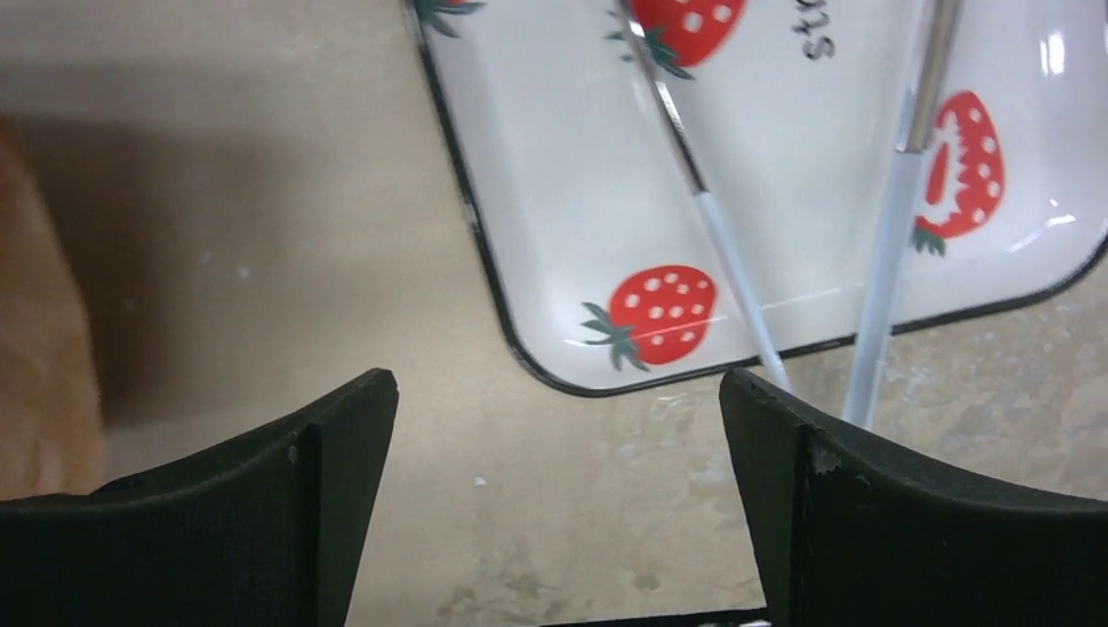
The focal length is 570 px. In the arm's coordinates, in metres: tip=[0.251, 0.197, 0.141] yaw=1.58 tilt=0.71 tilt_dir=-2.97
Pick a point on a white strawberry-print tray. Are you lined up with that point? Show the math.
White strawberry-print tray: at (783, 68)
Going straight down, the gripper lands at: (597, 303)
Offset right in the picture: about 0.079 m
Offset up in the picture: about 0.103 m
Picture right, in the arm's axes = (cos(yaw), sin(yaw)) = (cos(1.58), sin(1.58)) = (-0.009, 1.000)
Picture up, in the arm's axes = (-sin(yaw), cos(yaw)) = (-1.000, -0.009)
Move = offset right * picture right + offset up * picture up = 0.079 * (-0.009, 1.000) + 0.103 * (-1.000, -0.009) = (-0.104, 0.078) m
New position = tip + move = (0.251, 0.197) + (-0.104, 0.078) = (0.147, 0.275) m
Distance to move = sqrt((-0.104)^2 + 0.078^2) = 0.130 m
Lined up (within 0.02 m)? 0.130 >= 0.02, so no
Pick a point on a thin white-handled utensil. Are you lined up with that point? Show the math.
Thin white-handled utensil: at (933, 52)
Going straight down, the gripper lands at: (597, 303)
Offset right in the picture: about 0.140 m
Offset up in the picture: about 0.108 m
Picture right, in the arm's axes = (cos(yaw), sin(yaw)) = (cos(1.58), sin(1.58)) = (-0.009, 1.000)
Picture up, in the arm's axes = (-sin(yaw), cos(yaw)) = (-1.000, -0.009)
Move = offset right * picture right + offset up * picture up = 0.140 * (-0.009, 1.000) + 0.108 * (-1.000, -0.009) = (-0.109, 0.139) m
New position = tip + move = (0.251, 0.197) + (-0.109, 0.139) = (0.142, 0.336) m
Distance to move = sqrt((-0.109)^2 + 0.139^2) = 0.177 m
Lined up (within 0.02 m)? 0.177 >= 0.02, so no
